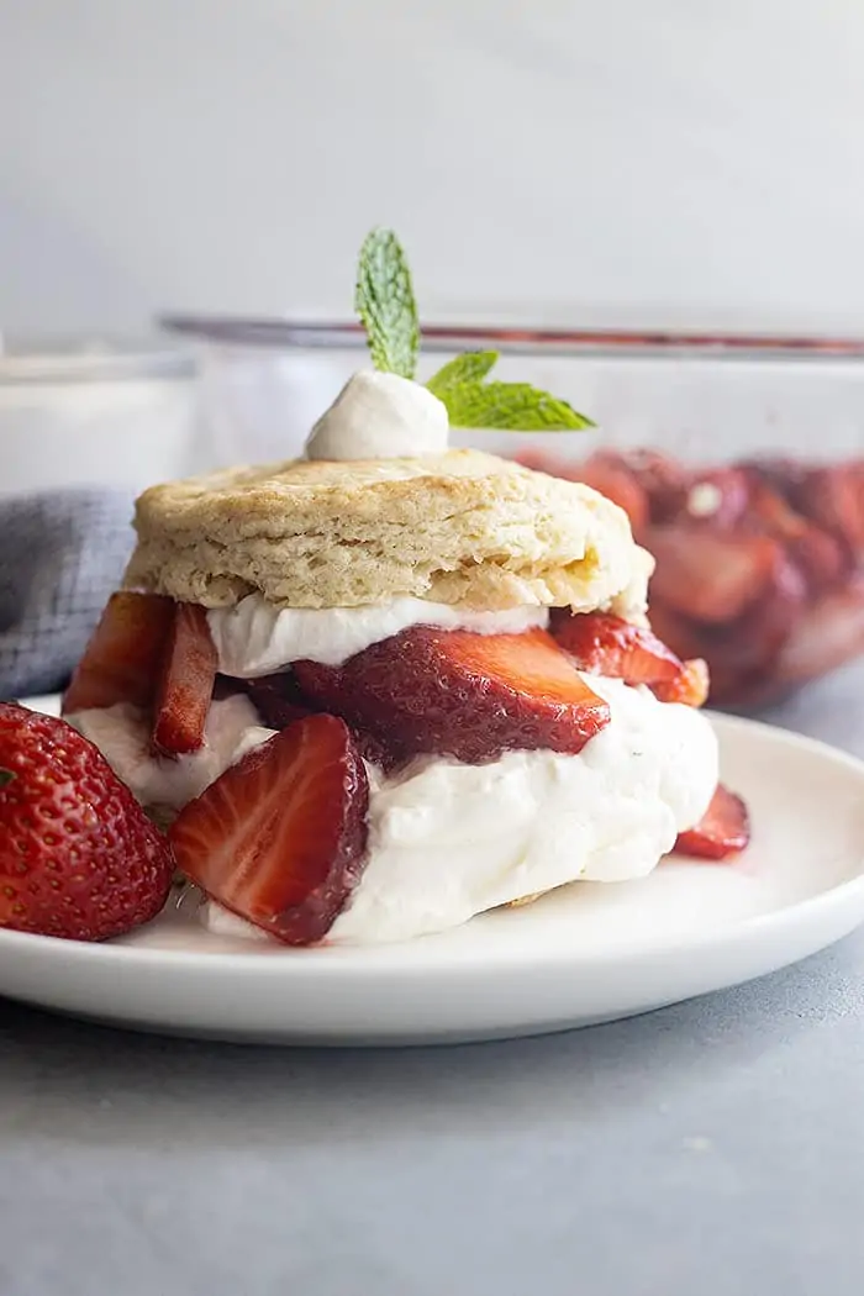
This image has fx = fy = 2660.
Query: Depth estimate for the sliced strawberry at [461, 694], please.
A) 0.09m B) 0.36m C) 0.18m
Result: B)
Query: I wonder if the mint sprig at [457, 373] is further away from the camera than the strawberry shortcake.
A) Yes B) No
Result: A)
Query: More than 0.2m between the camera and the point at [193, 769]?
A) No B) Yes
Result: B)
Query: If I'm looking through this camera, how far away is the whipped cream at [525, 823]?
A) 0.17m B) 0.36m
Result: B)
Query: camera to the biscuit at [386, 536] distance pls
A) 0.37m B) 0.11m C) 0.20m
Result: A)
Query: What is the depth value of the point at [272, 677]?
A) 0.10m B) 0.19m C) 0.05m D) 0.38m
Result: D)
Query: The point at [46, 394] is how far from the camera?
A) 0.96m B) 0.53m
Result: B)
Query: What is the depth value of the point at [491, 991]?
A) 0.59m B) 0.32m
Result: B)
